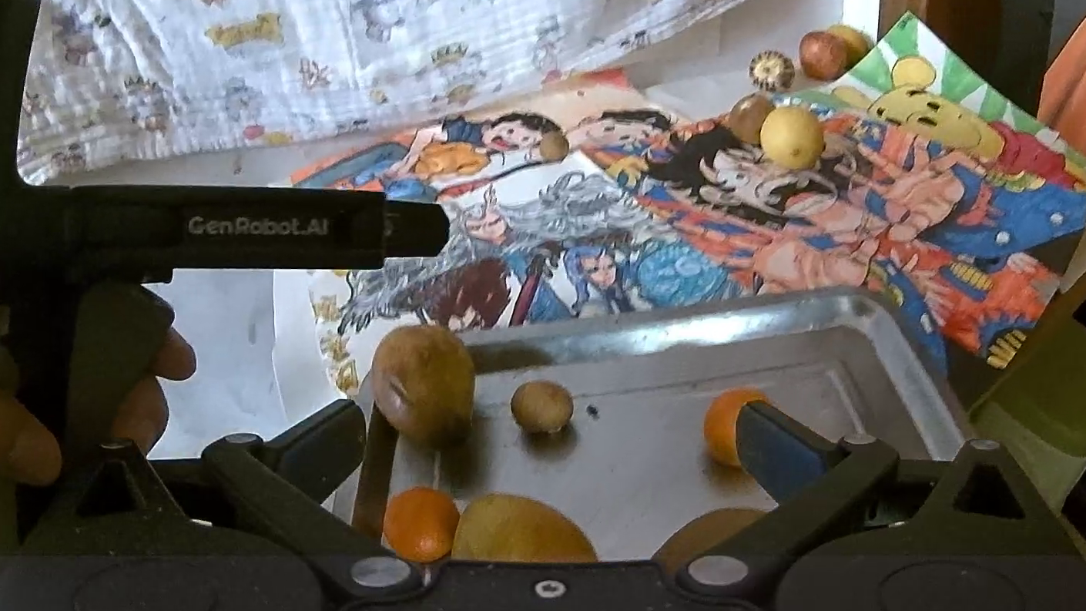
Query: Which way, right or left, should the view swing so the shot moves off the orange seen at (721,415) and onto the small brown fruit seen at (541,404)?
Result: left
Query: Which direction, right or left from the camera's perspective, does the orange seen at (721,415) travel if someone pushes it directly toward the small brown fruit seen at (541,404)?
Result: left
